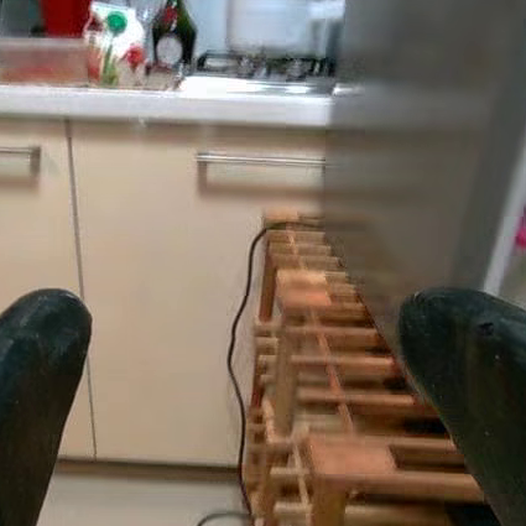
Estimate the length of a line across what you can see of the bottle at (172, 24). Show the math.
True span ≈ 8.4 cm
Edge pixels: (154, 24), (193, 24)
Span in pixels = 193 - 154 = 39 px
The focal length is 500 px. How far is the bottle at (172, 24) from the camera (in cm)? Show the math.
Distance = focal length × true span / span in pixels = 500 × 8.4 / 39 = 107.7 cm
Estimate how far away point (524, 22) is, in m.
0.251
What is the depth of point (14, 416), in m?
0.065
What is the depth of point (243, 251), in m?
0.785
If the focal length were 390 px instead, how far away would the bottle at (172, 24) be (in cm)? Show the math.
Distance = focal length × true span / span in pixels = 390 × 8.4 / 39 = 84.0 cm
